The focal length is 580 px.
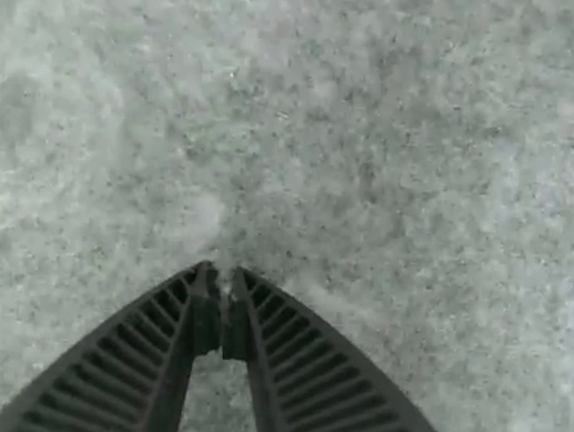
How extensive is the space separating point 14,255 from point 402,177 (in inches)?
3.94

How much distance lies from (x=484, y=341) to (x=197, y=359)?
7.1 cm

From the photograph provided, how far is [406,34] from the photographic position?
0.519ft

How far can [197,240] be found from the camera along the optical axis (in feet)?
0.480

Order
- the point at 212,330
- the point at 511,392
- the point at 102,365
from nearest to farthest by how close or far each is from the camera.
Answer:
the point at 102,365 → the point at 212,330 → the point at 511,392

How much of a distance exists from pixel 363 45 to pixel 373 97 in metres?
0.015

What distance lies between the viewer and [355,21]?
15.7 centimetres

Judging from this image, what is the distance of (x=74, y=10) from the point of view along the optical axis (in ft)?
0.496

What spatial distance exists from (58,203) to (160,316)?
0.167 feet

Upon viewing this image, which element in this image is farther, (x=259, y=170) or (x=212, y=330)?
(x=259, y=170)

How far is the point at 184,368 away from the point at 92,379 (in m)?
0.022

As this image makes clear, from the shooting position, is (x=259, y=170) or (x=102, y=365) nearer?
(x=102, y=365)

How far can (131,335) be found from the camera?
0.343 feet

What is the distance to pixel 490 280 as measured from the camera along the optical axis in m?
0.151

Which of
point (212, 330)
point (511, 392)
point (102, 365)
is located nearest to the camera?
point (102, 365)

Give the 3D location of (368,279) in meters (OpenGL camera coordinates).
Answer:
(0.021, -0.016, -0.149)

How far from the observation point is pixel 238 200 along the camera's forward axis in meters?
0.148

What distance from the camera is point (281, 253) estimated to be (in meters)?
0.148

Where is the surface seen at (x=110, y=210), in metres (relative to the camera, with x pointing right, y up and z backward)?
(-0.045, 0.001, -0.145)

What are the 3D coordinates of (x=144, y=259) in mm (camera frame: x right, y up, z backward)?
(-36, -11, -145)

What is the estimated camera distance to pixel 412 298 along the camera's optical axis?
149mm

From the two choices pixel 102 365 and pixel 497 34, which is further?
pixel 497 34
